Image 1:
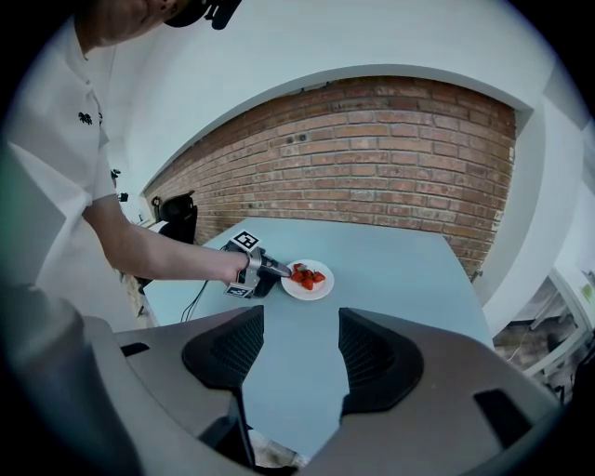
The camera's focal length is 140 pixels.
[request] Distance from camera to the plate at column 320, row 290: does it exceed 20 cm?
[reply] yes
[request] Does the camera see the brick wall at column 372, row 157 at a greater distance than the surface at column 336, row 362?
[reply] yes
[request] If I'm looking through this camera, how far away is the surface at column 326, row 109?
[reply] 48.8 cm
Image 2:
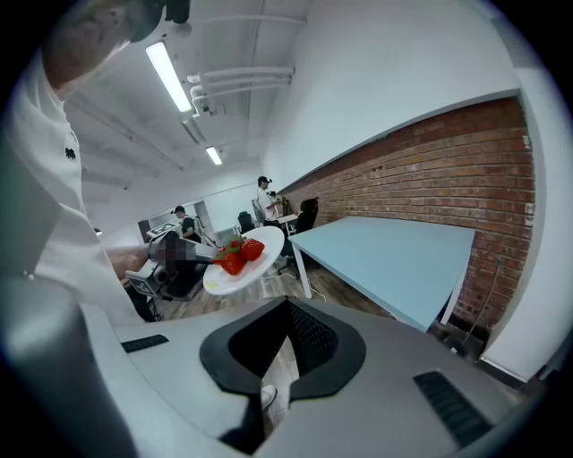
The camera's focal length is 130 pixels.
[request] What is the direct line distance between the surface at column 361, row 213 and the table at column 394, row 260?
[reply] 93.0 cm
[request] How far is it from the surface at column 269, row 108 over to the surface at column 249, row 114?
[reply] 43.2 cm
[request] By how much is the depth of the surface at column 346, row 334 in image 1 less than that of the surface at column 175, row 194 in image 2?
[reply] 383.2 cm
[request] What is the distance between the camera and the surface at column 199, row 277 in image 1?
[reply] 25.7 cm
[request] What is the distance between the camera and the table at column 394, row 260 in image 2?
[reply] 48.4 cm
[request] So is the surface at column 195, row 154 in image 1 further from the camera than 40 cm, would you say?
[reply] yes
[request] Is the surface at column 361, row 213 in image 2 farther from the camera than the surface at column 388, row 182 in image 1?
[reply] yes
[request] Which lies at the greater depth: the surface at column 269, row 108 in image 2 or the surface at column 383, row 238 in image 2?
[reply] the surface at column 269, row 108 in image 2
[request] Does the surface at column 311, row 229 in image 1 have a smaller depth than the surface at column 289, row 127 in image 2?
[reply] yes
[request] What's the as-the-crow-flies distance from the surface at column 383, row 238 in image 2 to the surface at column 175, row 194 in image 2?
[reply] 569.1 cm
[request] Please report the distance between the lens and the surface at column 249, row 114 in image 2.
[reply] 230.6 cm
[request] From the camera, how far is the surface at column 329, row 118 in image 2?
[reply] 108.9 cm
